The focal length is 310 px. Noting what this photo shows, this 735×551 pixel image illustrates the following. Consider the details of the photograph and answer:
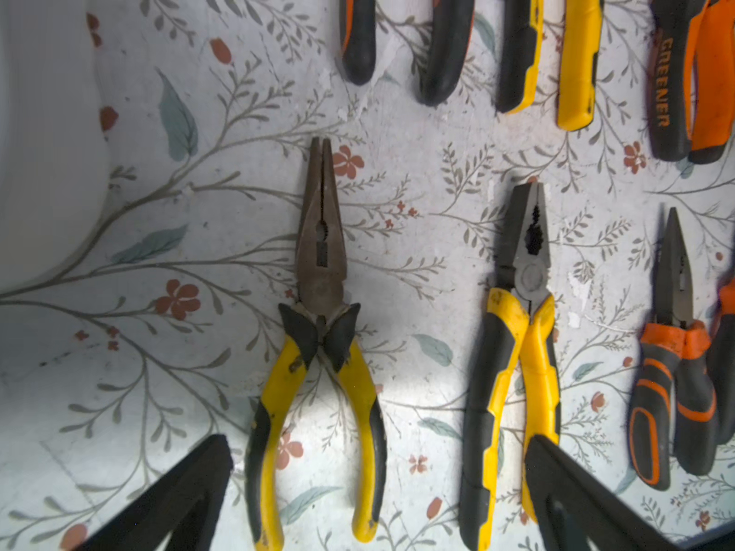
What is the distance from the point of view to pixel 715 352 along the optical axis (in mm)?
203

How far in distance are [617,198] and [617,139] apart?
0.033 m

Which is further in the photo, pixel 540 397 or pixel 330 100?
pixel 540 397

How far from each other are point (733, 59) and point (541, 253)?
0.171 meters

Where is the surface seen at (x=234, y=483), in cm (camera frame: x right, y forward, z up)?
(-5.7, 13.5, -8.4)

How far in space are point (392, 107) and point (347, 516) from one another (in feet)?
0.604

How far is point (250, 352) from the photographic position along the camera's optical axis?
5.27 inches

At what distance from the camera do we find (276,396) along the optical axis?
0.119 m

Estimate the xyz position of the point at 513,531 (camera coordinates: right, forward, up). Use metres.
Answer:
(0.084, 0.176, -0.138)

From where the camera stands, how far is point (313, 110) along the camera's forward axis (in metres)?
0.135

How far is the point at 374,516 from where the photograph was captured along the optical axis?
132 mm

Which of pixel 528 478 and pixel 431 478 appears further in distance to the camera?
pixel 431 478

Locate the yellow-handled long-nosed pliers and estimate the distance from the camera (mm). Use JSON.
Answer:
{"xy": [322, 267], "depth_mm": 122}

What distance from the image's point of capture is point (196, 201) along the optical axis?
12.5 centimetres

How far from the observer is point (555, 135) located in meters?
0.170

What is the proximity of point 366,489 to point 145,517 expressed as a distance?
3.49 inches

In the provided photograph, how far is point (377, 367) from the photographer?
14.9cm

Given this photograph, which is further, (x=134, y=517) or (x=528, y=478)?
(x=528, y=478)
